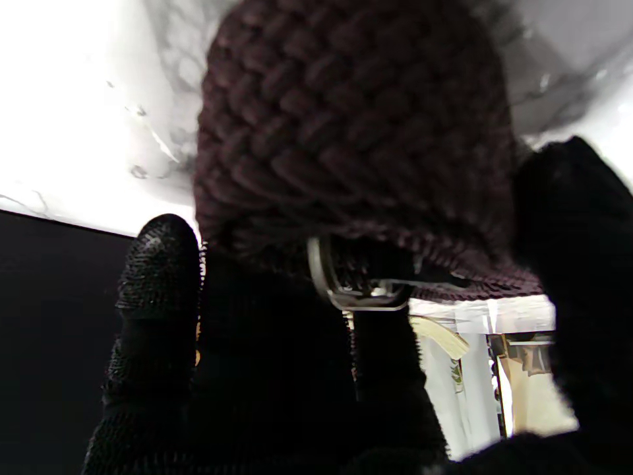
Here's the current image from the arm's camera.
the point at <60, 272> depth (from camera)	14.2 centimetres
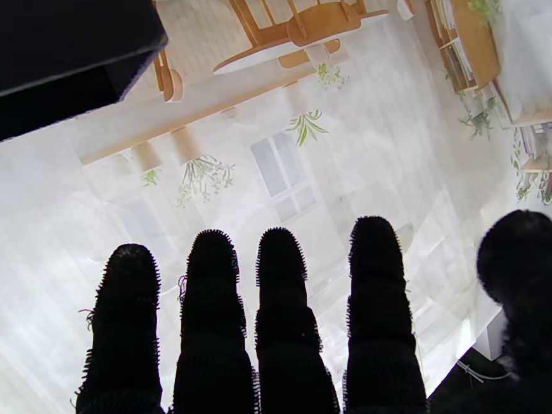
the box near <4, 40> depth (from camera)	8.3 centimetres
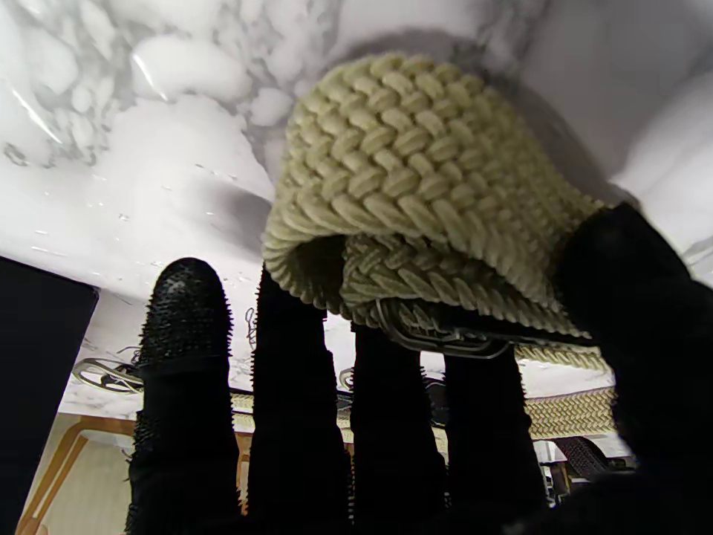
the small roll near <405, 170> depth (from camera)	6.1 centimetres
